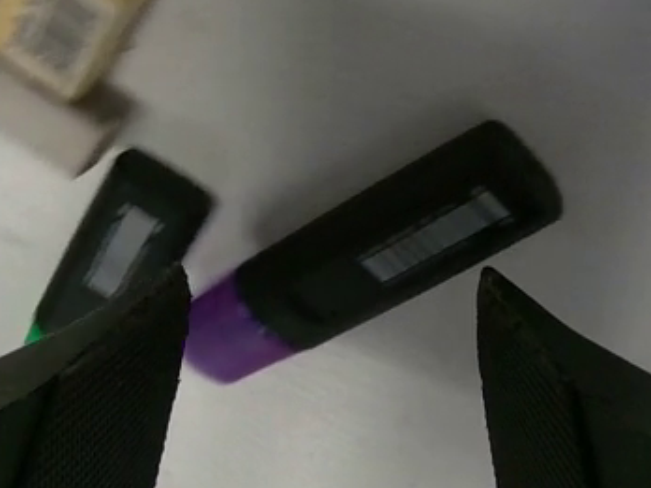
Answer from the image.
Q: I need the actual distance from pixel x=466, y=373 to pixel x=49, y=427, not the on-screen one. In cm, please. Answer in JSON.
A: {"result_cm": 12.3}
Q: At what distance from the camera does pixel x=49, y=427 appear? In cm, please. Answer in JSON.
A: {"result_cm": 8.7}
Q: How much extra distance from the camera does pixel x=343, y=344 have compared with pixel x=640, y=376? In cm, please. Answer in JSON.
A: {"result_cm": 10.6}
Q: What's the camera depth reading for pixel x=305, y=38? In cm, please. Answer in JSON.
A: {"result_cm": 13.5}
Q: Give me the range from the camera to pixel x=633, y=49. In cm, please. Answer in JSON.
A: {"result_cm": 11.7}
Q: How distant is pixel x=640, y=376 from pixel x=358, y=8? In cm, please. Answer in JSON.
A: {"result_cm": 7.6}
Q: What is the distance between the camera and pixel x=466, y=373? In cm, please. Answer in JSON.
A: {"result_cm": 18.9}
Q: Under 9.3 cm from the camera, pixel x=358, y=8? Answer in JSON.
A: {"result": false}
